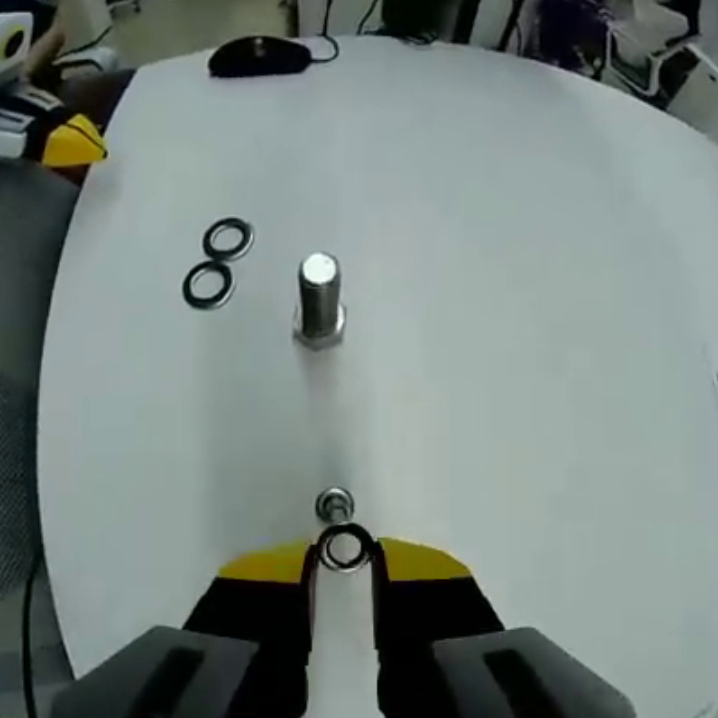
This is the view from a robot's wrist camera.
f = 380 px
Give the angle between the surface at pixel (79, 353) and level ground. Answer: 0°
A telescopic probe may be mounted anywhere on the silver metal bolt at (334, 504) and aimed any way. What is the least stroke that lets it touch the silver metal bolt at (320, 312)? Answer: 78 mm
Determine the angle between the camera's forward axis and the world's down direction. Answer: 19°
